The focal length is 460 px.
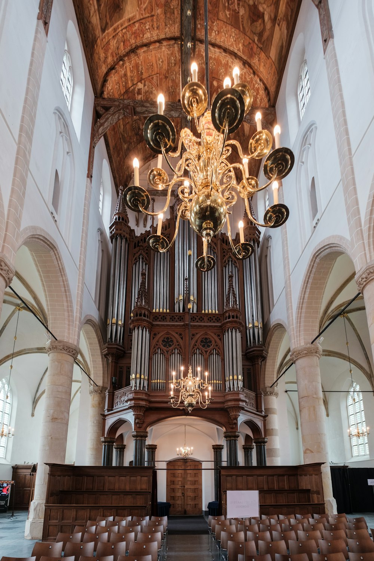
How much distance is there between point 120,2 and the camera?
16359 millimetres

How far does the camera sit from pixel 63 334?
13.9 m

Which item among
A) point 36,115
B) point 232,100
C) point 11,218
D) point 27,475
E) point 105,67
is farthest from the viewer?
point 27,475

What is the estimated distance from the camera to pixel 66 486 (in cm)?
1227

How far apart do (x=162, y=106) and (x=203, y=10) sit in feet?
43.4

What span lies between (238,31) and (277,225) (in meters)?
13.4

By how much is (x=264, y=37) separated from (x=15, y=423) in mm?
20439

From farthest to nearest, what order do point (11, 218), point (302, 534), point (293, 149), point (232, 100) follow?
point (293, 149), point (11, 218), point (302, 534), point (232, 100)

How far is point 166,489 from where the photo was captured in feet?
69.5

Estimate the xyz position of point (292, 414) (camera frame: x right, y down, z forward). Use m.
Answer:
(6.32, 8.03, 27.67)

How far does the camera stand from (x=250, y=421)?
1759 centimetres

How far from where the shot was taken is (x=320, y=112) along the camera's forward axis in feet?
42.2

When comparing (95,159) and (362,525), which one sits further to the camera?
(95,159)

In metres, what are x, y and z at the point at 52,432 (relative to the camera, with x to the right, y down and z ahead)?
(-3.76, 4.25, 12.91)

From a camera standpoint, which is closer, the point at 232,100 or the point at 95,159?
the point at 232,100

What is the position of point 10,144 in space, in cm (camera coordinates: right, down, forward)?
(-359, -277, 939)

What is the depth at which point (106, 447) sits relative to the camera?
17.2 meters

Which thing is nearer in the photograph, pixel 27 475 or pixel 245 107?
pixel 245 107

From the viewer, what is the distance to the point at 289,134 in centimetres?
1623

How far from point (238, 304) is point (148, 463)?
7558 millimetres

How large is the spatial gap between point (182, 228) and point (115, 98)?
6235 mm

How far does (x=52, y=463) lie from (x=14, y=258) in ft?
18.2

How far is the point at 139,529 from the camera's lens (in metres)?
8.09
